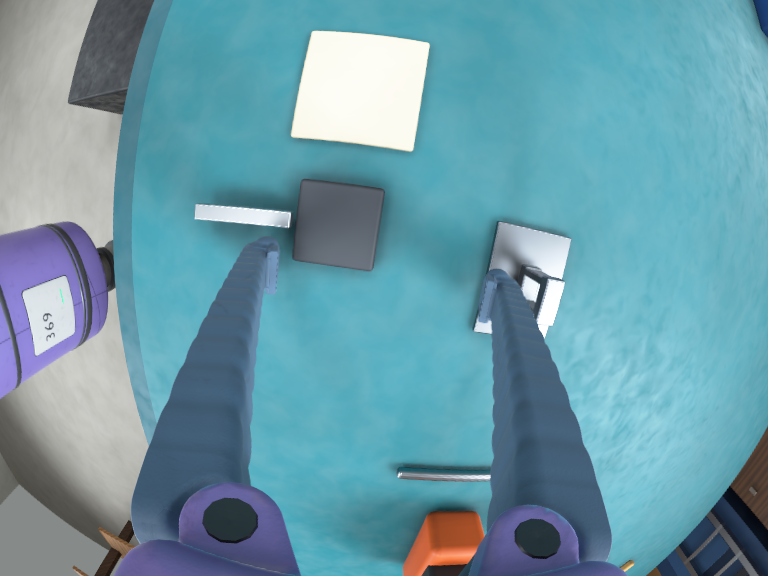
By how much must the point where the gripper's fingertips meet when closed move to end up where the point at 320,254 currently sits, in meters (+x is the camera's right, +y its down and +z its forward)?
(-0.057, -0.020, 0.001)

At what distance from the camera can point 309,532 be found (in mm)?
454

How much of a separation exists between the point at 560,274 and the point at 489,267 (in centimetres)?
8.5

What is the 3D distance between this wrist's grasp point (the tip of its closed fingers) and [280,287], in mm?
110

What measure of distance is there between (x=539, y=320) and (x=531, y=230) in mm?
96

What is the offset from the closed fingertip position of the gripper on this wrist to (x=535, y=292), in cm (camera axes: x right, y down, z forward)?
(15.9, 1.6, 0.9)

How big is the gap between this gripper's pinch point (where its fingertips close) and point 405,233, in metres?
0.050

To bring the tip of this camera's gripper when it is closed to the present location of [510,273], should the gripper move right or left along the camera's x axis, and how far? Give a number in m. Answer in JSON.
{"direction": "right", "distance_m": 0.133}

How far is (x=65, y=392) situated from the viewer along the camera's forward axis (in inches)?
58.39

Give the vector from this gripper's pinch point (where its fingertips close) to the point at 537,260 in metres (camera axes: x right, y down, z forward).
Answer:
(0.163, -0.017, 0.012)

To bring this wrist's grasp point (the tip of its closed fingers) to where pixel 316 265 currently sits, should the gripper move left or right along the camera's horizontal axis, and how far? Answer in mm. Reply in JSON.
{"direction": "left", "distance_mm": 66}

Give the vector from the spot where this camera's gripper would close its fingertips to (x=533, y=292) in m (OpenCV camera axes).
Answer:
(0.157, 0.016, 0.009)

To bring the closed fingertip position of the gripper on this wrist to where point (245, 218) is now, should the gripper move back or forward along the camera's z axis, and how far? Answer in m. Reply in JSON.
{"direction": "back", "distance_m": 0.021}

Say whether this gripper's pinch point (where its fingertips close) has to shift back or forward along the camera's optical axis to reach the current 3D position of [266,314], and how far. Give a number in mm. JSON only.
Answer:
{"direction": "forward", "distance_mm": 37}

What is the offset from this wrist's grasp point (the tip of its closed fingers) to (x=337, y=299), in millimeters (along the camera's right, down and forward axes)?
(-45, 23, 32)

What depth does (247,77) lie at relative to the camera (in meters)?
0.269

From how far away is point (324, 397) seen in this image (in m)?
0.368

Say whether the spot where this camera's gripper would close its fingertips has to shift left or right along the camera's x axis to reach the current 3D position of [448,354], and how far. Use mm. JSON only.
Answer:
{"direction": "right", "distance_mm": 74}

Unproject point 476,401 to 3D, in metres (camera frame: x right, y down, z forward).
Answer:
(0.113, 0.138, 0.371)

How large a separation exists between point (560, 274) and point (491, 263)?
8.4cm
